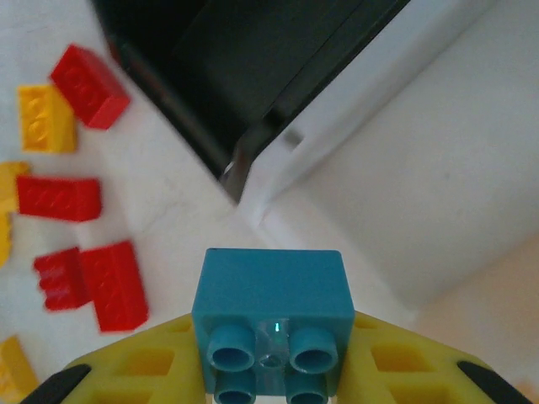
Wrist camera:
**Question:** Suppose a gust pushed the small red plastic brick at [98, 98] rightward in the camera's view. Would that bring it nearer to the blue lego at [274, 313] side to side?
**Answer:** Yes

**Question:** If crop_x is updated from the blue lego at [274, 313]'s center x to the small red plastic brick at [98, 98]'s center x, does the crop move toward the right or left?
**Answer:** Left

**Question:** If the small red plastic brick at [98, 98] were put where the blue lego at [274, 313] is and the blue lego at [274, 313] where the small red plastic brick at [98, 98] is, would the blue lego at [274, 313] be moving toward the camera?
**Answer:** No

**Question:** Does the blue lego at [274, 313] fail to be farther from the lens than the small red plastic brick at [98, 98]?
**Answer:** Yes

